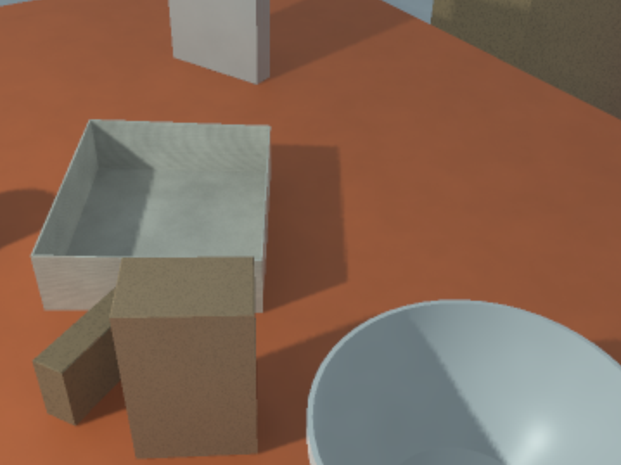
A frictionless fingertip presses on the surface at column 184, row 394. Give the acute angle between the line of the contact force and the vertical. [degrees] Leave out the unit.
90
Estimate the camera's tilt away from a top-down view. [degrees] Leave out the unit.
53
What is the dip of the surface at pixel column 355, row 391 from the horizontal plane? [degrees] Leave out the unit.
68
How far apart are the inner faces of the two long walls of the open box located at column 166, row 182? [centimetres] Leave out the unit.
16.6
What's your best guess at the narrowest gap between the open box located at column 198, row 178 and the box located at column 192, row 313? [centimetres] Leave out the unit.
8.6
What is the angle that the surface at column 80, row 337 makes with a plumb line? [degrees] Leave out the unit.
89
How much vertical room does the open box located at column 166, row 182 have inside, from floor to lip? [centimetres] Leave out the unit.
5.2
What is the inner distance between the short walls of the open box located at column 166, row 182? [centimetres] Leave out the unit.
20.4
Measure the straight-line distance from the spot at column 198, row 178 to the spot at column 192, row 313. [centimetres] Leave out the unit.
35.3
